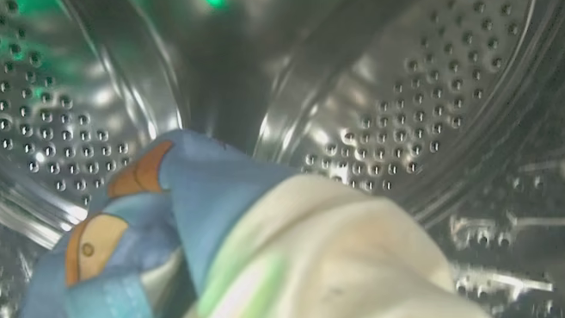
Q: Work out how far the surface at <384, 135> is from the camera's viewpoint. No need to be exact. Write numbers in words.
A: Thirty-four centimetres
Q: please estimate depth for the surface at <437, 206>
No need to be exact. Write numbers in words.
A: Thirty-six centimetres
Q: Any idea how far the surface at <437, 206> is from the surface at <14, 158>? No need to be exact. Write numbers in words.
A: Thirty-four centimetres
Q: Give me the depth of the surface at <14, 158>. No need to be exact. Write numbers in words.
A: Thirty centimetres
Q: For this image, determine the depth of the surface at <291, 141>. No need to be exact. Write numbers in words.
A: Thirty-three centimetres
